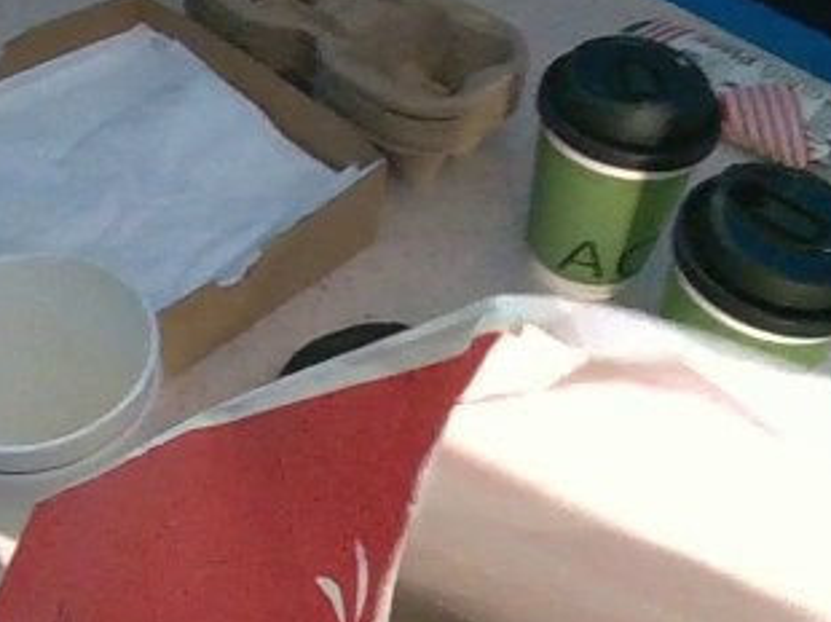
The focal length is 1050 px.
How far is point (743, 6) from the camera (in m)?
0.791
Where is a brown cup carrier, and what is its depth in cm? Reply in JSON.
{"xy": [459, 73], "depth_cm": 61.1}
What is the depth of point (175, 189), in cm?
55.1
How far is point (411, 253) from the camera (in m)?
0.576
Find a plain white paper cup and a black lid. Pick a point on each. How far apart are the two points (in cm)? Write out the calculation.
Plain white paper cup: at (25, 363), depth ~ 38.0 cm
Black lid: at (628, 100), depth ~ 47.3 cm
Gap in the image plane ~ 27.0 cm
Depth gap = 47.3 - 38.0 = 9.3 cm
Total distance = sqrt(gap in the image plane**2 + depth gap**2) = sqrt(27.0**2 + 9.3**2) = 28.6 cm
